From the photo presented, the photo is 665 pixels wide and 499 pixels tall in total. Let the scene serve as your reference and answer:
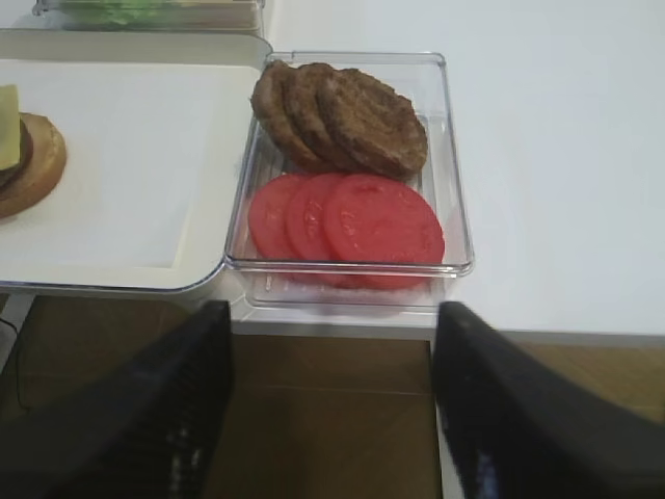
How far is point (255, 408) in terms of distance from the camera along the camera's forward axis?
42.02 inches

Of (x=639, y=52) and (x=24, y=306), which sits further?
(x=24, y=306)

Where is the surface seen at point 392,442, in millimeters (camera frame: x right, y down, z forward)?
(114, 417, 1021)

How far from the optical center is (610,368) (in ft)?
3.573

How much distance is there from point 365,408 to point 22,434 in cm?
105.9

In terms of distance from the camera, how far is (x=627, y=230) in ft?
1.116

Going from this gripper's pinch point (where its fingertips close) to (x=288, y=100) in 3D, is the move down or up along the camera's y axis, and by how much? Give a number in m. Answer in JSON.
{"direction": "up", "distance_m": 0.111}

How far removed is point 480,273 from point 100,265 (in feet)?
0.786

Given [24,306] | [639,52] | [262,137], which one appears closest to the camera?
[262,137]

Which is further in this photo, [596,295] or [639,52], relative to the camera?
[639,52]

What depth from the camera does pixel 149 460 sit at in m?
0.073

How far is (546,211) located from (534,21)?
0.787ft

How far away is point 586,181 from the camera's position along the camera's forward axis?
366 mm

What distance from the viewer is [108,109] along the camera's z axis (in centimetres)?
41.2

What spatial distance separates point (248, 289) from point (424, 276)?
0.109 meters

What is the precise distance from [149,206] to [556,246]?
0.900ft

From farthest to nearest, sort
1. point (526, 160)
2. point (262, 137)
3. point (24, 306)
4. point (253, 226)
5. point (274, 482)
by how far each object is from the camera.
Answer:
point (24, 306) → point (274, 482) → point (526, 160) → point (262, 137) → point (253, 226)

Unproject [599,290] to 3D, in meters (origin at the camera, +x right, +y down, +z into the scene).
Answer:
(0.161, 0.035, 0.312)

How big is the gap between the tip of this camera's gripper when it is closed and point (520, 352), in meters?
0.045

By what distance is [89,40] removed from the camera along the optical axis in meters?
0.440

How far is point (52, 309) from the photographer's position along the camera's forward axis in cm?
118.0

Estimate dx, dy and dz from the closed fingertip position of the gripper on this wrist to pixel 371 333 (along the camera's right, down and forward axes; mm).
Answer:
(22, 34, 181)

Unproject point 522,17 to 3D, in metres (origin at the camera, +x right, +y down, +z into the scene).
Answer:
(0.181, -0.210, 0.495)

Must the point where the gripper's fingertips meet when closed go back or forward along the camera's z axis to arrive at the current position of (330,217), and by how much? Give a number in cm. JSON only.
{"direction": "forward", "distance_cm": 17.8}

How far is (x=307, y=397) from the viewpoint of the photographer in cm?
107.7

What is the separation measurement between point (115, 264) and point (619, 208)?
33.7 cm

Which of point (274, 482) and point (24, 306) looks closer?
point (274, 482)
